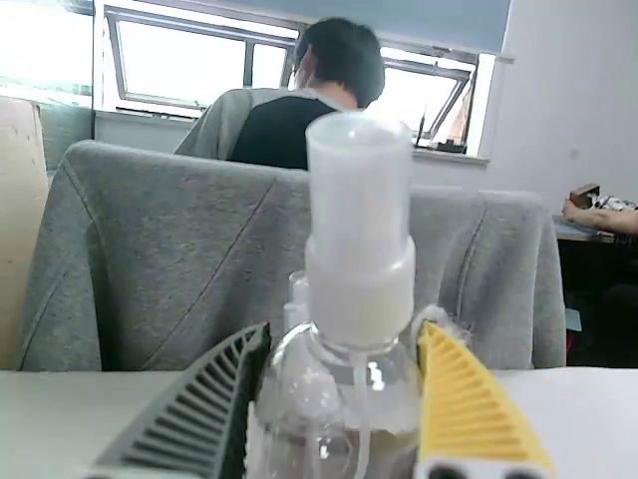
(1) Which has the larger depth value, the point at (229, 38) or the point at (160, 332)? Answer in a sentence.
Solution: I'd go with the point at (229, 38).
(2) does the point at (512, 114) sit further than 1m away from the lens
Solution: Yes
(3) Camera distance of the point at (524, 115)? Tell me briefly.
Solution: Close to 2.64m.
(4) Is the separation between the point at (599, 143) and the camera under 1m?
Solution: No
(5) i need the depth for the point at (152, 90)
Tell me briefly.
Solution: Somewhere near 2.55m.
